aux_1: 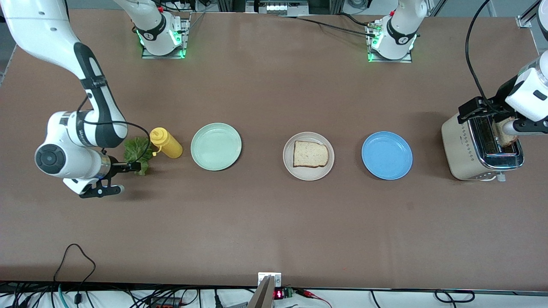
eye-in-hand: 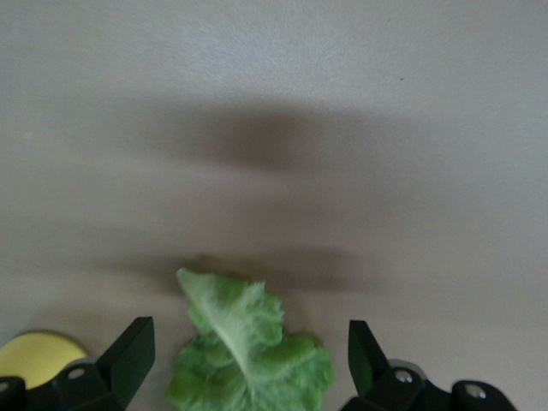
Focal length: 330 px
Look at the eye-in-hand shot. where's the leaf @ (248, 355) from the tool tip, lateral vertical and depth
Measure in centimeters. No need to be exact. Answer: left: 1cm, down: 4cm, forward: 4cm
